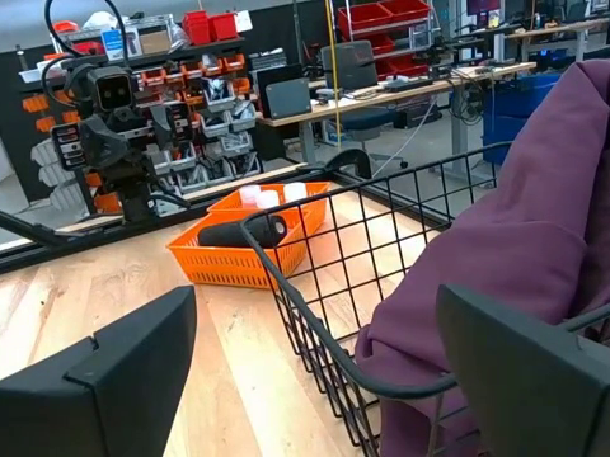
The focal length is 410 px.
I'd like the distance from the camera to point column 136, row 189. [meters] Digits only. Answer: 0.678
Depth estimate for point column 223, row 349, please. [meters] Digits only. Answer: 0.369
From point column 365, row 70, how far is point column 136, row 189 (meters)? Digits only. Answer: 2.668
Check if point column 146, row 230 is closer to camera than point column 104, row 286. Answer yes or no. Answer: No
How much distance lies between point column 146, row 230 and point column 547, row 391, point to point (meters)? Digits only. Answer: 0.689
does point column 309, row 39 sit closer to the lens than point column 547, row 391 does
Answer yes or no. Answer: No
